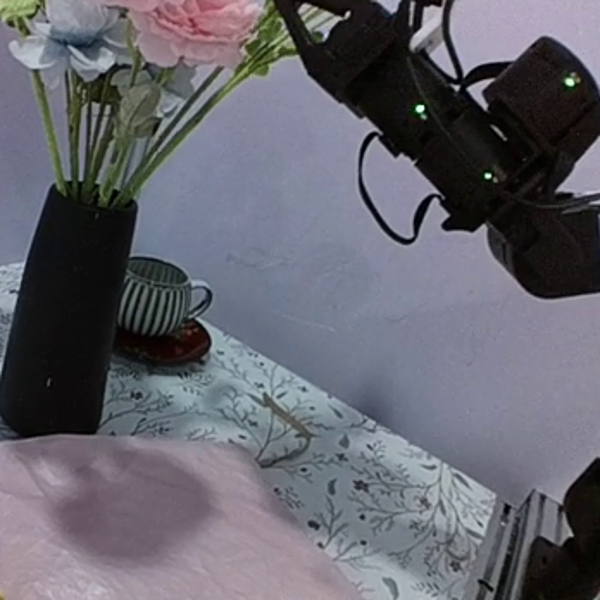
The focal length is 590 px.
If the image is split into two equal columns numbered 0 and 1 from the left, which holds the cup, column 1 or column 0?
Column 0
Would pulling the red saucer at column 168, row 350 to the right bring it closer to the centre of the photo?
Yes
If the arm drove the camera straight at either of the cup or the black vase at the same speed, which would leave less time to stop before impact?
The black vase
